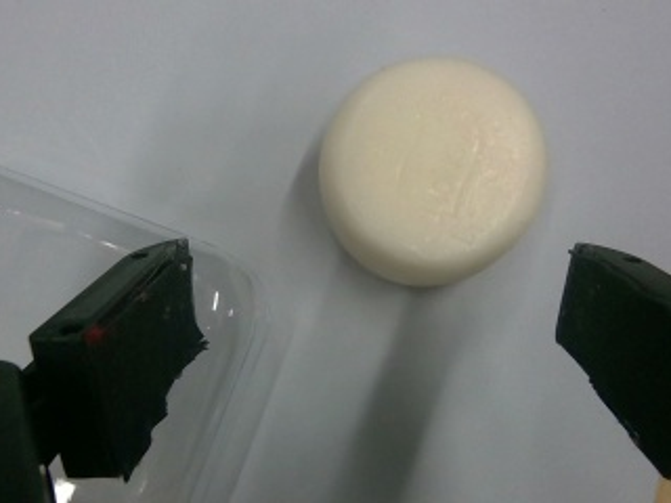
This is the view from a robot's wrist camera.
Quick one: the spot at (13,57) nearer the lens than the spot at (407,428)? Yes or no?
No

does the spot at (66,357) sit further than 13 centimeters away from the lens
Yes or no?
No

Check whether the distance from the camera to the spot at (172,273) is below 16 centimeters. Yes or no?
Yes

